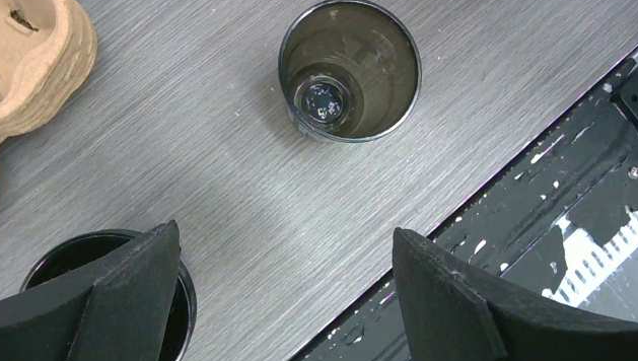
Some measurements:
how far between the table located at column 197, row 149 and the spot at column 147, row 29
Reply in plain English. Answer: About 10.2 centimetres.
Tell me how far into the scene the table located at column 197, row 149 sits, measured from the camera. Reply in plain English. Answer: Looks like 33.6 centimetres.
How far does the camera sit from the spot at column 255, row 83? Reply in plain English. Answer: The spot at column 255, row 83 sits about 34.7 centimetres away.
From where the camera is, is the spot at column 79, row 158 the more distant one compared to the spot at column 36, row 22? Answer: yes
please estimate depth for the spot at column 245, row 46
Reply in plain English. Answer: The spot at column 245, row 46 sits about 34.7 centimetres away.
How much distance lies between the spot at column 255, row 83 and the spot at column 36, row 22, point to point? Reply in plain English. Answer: I'd say 15.5 centimetres.
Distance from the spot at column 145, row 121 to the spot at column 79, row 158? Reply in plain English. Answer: Straight line: 5.7 centimetres.
